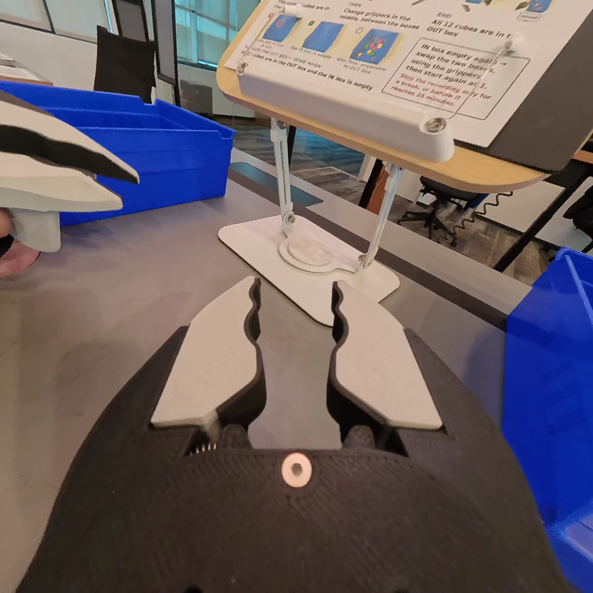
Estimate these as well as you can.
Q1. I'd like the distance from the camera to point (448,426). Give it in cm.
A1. About 6.2 cm from the camera.

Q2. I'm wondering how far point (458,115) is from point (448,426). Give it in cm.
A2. ~21.4 cm

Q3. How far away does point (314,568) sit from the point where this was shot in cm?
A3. It's 3.9 cm away.

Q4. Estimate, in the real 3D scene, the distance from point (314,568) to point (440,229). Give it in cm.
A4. Just about 346.3 cm.

